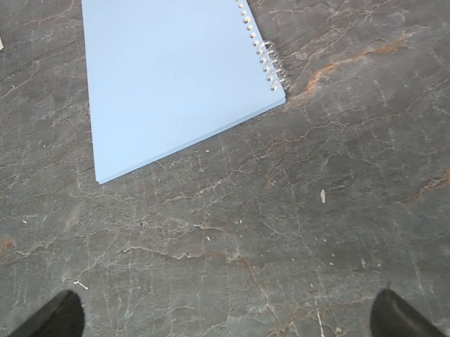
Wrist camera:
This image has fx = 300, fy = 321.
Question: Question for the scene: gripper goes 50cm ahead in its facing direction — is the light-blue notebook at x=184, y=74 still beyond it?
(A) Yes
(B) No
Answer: (B) No

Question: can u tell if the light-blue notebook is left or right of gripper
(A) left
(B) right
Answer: (A) left

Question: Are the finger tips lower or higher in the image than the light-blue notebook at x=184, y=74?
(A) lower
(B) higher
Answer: (A) lower

